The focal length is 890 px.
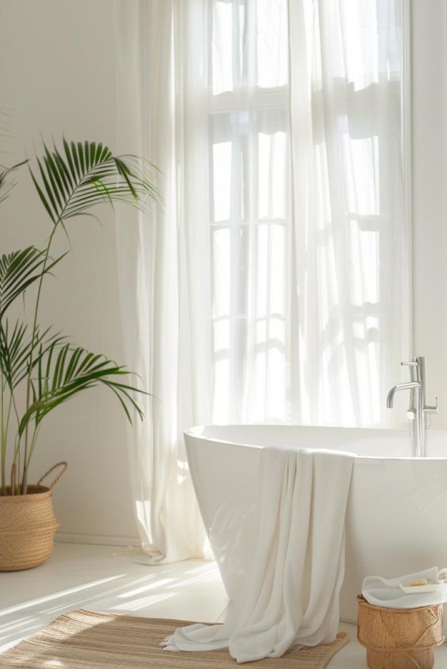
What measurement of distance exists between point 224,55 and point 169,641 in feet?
7.62

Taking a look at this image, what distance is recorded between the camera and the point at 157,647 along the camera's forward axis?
2.74m

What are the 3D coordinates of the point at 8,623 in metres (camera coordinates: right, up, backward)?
(-0.73, -0.98, -3.00)

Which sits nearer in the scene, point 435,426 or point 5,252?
point 435,426

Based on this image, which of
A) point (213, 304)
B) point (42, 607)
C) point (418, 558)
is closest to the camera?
point (418, 558)

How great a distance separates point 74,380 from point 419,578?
63.8 inches

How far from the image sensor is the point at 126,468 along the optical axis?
13.1 ft

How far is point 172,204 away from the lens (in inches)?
148

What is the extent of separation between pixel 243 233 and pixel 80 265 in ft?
2.72

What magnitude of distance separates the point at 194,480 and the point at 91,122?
1838mm

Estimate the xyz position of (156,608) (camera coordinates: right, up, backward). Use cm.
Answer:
(-24, -98, -315)

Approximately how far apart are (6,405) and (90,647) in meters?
1.71

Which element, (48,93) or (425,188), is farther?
(48,93)

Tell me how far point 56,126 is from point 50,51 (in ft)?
1.14

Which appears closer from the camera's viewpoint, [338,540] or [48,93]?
[338,540]

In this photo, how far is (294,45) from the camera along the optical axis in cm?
352

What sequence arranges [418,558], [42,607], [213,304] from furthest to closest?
1. [213,304]
2. [42,607]
3. [418,558]

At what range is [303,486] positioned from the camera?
8.90 ft

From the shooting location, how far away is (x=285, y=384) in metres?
3.64

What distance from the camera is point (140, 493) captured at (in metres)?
3.78

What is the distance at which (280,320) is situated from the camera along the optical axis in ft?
12.0

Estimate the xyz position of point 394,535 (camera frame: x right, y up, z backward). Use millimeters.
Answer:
(516, -608, -2674)

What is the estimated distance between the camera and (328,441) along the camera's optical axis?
11.1ft
